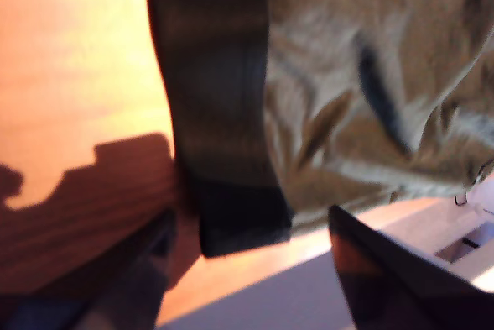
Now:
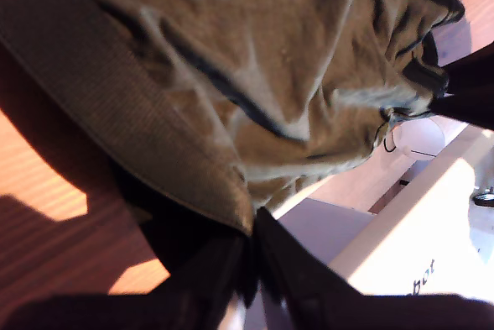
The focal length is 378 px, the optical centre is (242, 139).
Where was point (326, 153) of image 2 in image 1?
[431, 171]
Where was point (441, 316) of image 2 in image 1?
on the gripper
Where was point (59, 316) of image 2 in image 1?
on the gripper
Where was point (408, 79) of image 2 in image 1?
out of view
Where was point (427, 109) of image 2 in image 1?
out of view
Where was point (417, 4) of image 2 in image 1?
out of view
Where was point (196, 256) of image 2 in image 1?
on the gripper
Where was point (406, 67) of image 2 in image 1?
out of view
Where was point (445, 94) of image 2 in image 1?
out of view
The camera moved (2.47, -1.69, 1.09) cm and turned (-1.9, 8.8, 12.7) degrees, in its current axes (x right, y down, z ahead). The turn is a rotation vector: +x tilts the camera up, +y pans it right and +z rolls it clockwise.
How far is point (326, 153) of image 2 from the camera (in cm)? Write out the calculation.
Match in image 1: (431, 171)
Lens distortion: small
Without the rotation = (431, 171) rotated by (1.9, -8.8, -12.7) degrees = (364, 123)
Shift in x = 364 - 326 = 38 px
Pixels from centre = 364 - 242 = 122 px
Depth = (focal length * move right - pixels from centre * move ahead) / shift = (378 * 2.47 - 122 * 1.09) / 38 = (933.66 - 132.98) / 38 = 800.68 / 38 = 21.1 cm
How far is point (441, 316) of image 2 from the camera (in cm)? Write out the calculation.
Match in image 1: it moves with the camera, so can't triangulate
Depth: about 5.3 cm
